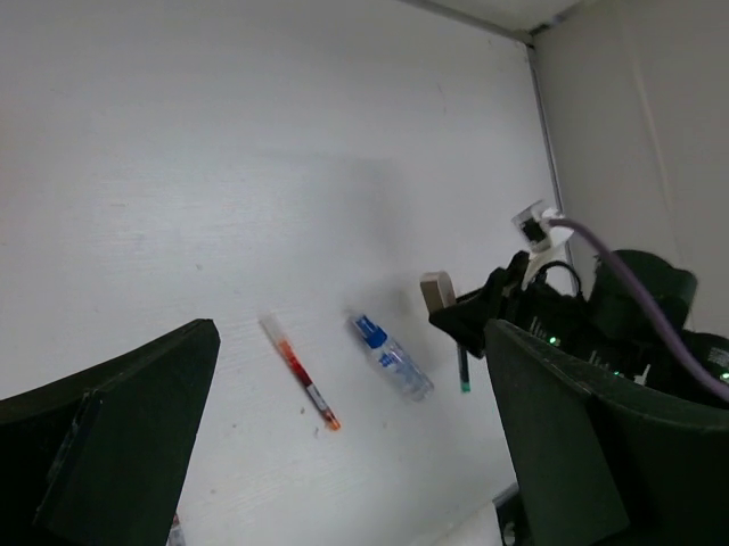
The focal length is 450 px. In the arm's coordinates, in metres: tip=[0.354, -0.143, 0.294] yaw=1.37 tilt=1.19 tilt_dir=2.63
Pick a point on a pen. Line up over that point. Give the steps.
Pen: at (269, 323)
Spot straight below the gripper: (156, 352)
Gap right in the picture ~ 0.100 m
Gap up in the picture ~ 0.030 m
Picture right, in the arm's axes = (cos(yaw), sin(yaw)) = (cos(1.37), sin(1.37)) = (0.199, 0.980)
Picture up, in the arm's axes = (-sin(yaw), cos(yaw)) = (-0.980, 0.199)
Move = gap right * picture right + gap up * picture up = 0.100 * (0.199, 0.980) + 0.030 * (-0.980, 0.199) = (-0.009, 0.104) m
Target = tip + move = (0.354, -0.143) + (-0.009, 0.104) = (0.345, -0.039) m
Length of the move = sqrt((-0.009)**2 + 0.104**2) = 0.104 m
Lined up already (within 0.02 m)? 0.104 >= 0.02, so no
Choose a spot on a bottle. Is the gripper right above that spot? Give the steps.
Bottle: at (391, 357)
Spot straight below the gripper: (156, 352)
Gap right in the picture ~ 0.249 m
Gap up in the picture ~ -0.002 m
Picture right, in the arm's axes = (cos(yaw), sin(yaw)) = (cos(1.37), sin(1.37)) = (0.199, 0.980)
Picture up, in the arm's axes = (-sin(yaw), cos(yaw)) = (-0.980, 0.199)
Move = gap right * picture right + gap up * picture up = 0.249 * (0.199, 0.980) + (-0.002) * (-0.980, 0.199) = (0.052, 0.244) m
Target = tip + move = (0.354, -0.143) + (0.052, 0.244) = (0.406, 0.101) m
Length of the move = sqrt(0.052**2 + 0.244**2) = 0.249 m
Lined up (within 0.02 m)? 0.249 >= 0.02, so no
